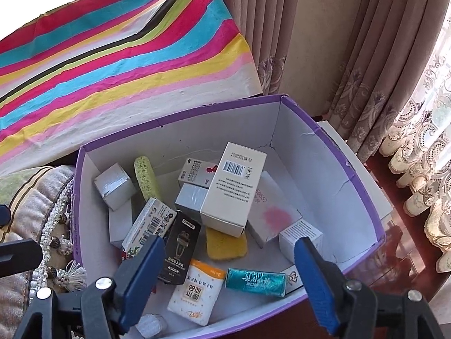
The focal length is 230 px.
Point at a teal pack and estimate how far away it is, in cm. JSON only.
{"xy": [256, 282], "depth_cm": 23.7}
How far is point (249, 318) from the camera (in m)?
0.179
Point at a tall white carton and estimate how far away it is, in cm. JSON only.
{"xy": [231, 188], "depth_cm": 24.6}
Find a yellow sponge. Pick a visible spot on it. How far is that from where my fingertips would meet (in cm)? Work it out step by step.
Where the fingertips would meet: at (232, 241), depth ≈ 12.9 cm
Yellow sponge: at (227, 244), depth ≈ 26.6 cm
Ahead = object depth − fingertip depth = 26.6 − 12.9 = 13.7 cm
Right of the fingertips ≈ -0.5 cm
Down from the fingertips ≈ 4.3 cm
Total distance = √(ahead² + right² + down²) = √(13.7² + (-0.5)² + 4.3²) = 14.4 cm
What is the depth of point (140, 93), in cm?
31.1
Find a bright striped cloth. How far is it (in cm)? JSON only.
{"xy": [98, 70], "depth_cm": 36.0}
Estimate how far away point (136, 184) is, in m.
0.311
